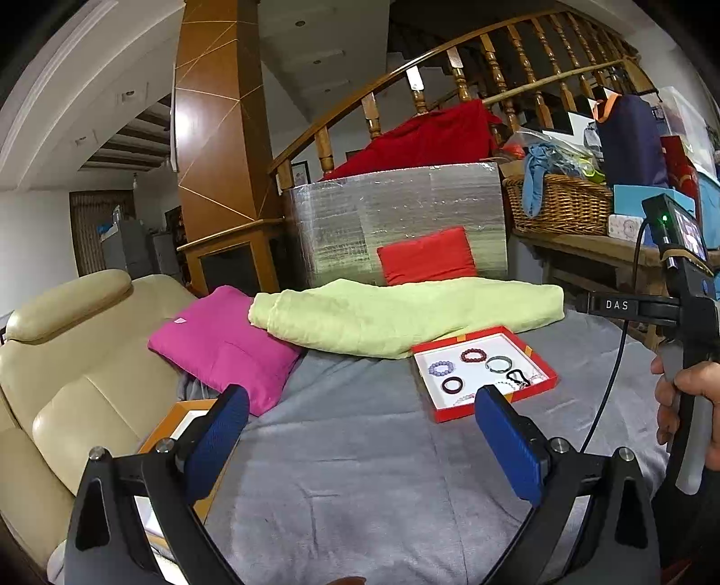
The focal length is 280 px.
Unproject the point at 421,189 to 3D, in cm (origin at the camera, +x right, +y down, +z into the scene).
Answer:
(27.8, -53.7, 113.9)

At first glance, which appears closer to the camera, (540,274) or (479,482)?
(479,482)

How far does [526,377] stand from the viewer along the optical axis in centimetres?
49.6

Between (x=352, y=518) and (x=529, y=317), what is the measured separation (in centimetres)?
66.4

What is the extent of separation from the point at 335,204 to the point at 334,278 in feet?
1.165

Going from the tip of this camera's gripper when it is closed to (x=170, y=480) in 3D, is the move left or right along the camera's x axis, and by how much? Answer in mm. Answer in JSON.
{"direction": "left", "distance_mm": 50}

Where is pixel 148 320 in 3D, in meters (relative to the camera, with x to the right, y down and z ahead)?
(-0.705, 0.040, 0.724)

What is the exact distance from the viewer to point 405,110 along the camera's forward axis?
3.398 meters

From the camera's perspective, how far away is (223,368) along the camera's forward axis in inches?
23.35

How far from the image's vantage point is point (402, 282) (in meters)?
1.194

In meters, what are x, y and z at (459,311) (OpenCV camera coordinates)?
(0.275, 0.008, 0.728)

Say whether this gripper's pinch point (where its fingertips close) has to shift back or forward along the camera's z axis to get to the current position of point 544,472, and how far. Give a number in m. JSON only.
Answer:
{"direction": "back", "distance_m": 0.075}

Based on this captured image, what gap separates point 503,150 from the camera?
33.53 inches

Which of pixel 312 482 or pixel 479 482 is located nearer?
pixel 479 482

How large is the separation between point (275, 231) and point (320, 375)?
29.44 inches

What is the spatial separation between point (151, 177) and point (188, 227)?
447.9 cm

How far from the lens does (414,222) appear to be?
1199mm

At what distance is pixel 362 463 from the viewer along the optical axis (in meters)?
0.400

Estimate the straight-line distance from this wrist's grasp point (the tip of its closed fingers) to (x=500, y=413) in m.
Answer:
0.068

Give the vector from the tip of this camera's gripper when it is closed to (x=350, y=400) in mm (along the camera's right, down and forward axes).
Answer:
(-20, 162, 441)

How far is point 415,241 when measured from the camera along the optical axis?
1.186 metres

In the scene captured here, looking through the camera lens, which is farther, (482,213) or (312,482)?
(482,213)

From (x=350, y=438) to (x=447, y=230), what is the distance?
1014 millimetres

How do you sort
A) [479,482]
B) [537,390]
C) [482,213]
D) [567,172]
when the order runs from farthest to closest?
1. [482,213]
2. [567,172]
3. [537,390]
4. [479,482]

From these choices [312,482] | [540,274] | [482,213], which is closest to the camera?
[312,482]

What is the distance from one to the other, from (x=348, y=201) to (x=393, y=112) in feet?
11.292

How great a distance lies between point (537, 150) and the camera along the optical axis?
701mm
